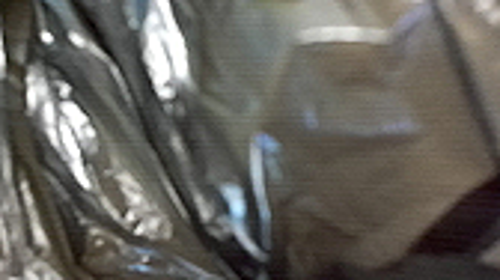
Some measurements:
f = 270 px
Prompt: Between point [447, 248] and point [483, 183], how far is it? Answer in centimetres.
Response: 5.5 centimetres

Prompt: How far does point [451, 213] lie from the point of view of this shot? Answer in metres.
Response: 0.141 metres

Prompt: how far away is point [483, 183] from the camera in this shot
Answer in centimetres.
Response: 16.8 centimetres

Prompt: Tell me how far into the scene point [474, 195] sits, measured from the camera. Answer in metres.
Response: 0.151 metres

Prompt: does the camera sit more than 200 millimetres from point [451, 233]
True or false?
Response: False

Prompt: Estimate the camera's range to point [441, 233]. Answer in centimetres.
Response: 14.4 centimetres

